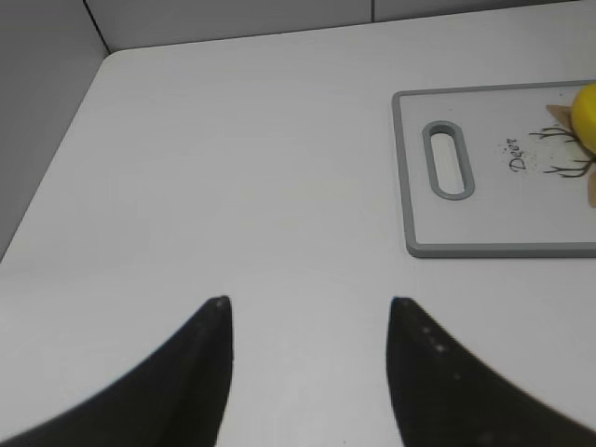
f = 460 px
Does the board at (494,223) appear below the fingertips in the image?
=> No
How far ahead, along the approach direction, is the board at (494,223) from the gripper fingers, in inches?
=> 10.6 in
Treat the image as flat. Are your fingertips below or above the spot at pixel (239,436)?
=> Above
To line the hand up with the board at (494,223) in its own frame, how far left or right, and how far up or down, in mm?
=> Right 164 mm and down 80 mm
